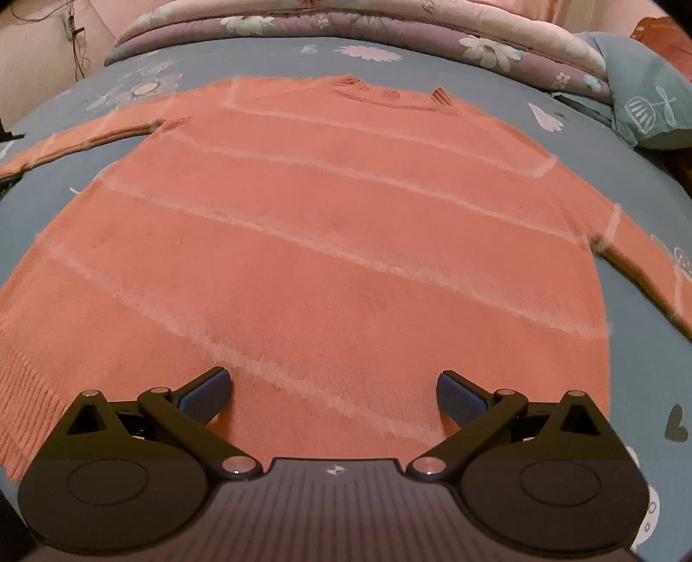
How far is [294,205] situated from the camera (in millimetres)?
227

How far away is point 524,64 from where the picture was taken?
1.843 ft

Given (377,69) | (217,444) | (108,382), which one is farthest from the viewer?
(377,69)

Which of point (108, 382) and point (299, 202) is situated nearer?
point (108, 382)

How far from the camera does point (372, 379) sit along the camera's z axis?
0.506 feet

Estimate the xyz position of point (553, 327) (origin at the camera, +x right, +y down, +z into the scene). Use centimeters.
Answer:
(13.8, 1.9, 17.0)

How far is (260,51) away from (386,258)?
2.279 ft

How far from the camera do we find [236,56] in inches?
21.69

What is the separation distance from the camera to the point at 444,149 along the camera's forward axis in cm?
28.8

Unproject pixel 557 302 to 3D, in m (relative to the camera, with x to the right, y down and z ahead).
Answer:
(0.149, 0.003, 0.180)

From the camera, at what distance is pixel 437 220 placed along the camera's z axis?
222 mm

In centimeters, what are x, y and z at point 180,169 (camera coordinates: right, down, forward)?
(-14.3, -11.9, 25.8)

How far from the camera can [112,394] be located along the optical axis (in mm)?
140

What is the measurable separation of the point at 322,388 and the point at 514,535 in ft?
0.40

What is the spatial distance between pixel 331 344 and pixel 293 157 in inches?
7.28

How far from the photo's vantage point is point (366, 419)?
5.63 inches

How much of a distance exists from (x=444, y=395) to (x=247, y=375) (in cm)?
9.4

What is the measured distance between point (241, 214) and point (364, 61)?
515 millimetres

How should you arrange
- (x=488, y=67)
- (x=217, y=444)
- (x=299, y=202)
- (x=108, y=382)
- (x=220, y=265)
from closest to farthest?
(x=217, y=444), (x=108, y=382), (x=220, y=265), (x=299, y=202), (x=488, y=67)

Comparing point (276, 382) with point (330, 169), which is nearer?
point (276, 382)

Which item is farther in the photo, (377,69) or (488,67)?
(488,67)

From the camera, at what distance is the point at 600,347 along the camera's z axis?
0.522 feet

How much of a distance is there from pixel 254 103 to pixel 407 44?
1.989ft
